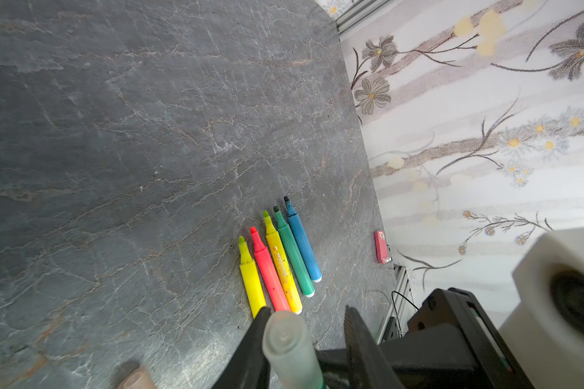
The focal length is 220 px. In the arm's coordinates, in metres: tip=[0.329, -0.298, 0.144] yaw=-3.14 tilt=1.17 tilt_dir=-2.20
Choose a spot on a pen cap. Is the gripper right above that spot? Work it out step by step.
Pen cap: at (286, 342)
Where the gripper would land: (167, 304)
Offset right in the image ~ -0.022 m (as if seen from straight overhead; perspective puts the point's pixel right of the landing spot)
Offset up in the image ~ -0.004 m
Image right, in the arm's axes = (cos(yaw), sin(yaw)) = (cos(-3.14), sin(-3.14)) = (-1.000, -0.002)
Image up, in the arm's axes = (-sin(yaw), cos(yaw)) = (0.002, -1.000)
Move = offset right * image right + offset up * image up = -0.022 * (-1.000, -0.002) + (-0.004) * (0.002, -1.000) = (0.022, 0.004) m
Goal = tip + move = (0.329, -0.298) + (0.022, 0.004) = (0.351, -0.294) m
Length of the move = sqrt(0.022**2 + 0.004**2) = 0.022 m
Lined up (within 0.02 m)? 0.022 >= 0.02, so no
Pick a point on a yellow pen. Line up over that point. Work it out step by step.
Yellow pen: at (280, 260)
Where the gripper would land: (167, 304)
Offset right in the image ~ 0.105 m
Offset up in the image ~ 0.037 m
Image right, in the arm's axes = (cos(yaw), sin(yaw)) = (cos(-3.14), sin(-3.14)) = (-1.000, -0.002)
Image up, in the arm's axes = (-sin(yaw), cos(yaw)) = (0.002, -1.000)
Move = offset right * image right + offset up * image up = 0.105 * (-1.000, -0.002) + 0.037 * (0.002, -1.000) = (-0.105, -0.037) m
Goal = tip + move = (0.329, -0.298) + (-0.105, -0.037) = (0.224, -0.335) m
Length of the move = sqrt((-0.105)**2 + (-0.037)**2) = 0.111 m
Lined up before the move (within 0.02 m)? 0.111 >= 0.02, so no
